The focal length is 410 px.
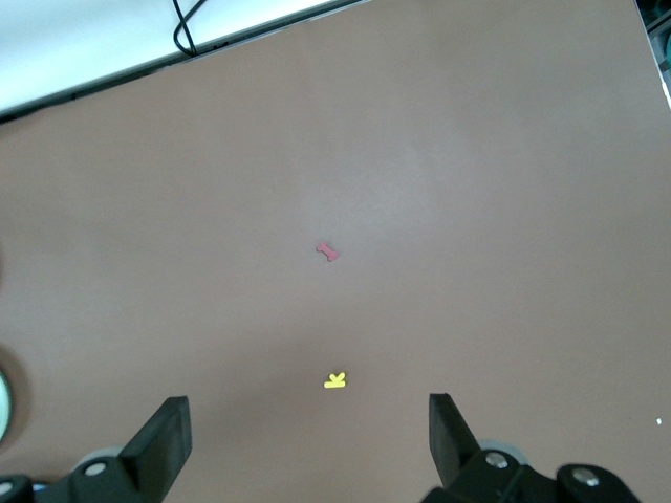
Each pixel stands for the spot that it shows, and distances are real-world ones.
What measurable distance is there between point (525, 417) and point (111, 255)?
712mm

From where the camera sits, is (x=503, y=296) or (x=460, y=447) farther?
(x=503, y=296)

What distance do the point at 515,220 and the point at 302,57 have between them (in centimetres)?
42.9

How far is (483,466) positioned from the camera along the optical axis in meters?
0.10

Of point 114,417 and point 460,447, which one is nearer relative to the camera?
point 460,447

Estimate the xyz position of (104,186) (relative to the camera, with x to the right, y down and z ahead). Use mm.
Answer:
(-367, -106, 633)

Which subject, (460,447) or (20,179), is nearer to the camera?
(460,447)

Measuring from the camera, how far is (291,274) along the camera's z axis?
0.64 m

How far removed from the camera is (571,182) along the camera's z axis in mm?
653

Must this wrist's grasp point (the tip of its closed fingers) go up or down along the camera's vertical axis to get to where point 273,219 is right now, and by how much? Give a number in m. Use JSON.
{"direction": "up", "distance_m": 0.113}

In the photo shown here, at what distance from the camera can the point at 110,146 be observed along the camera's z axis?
63.3 centimetres

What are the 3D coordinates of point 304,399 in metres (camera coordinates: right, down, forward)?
(-0.053, 0.233, 0.644)

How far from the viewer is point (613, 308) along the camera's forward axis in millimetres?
656

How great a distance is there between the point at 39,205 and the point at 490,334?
0.74 meters

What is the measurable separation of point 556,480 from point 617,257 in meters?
0.69

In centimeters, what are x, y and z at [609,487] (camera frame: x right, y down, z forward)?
(6.2, 5.3, 9.1)

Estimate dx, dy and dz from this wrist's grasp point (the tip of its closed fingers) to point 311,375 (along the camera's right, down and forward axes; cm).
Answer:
(-3.0, 13.5, 48.0)

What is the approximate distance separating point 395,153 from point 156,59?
1.321 feet

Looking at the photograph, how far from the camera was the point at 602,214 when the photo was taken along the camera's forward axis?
2.148 feet

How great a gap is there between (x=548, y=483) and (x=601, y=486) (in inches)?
0.53

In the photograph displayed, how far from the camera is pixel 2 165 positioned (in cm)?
62.9

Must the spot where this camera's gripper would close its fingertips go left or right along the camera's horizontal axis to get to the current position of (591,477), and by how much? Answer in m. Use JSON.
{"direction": "right", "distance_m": 0.070}

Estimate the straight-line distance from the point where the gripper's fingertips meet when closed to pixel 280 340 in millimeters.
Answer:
492

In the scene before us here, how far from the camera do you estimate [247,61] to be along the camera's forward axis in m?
0.64

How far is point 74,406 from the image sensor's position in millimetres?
634
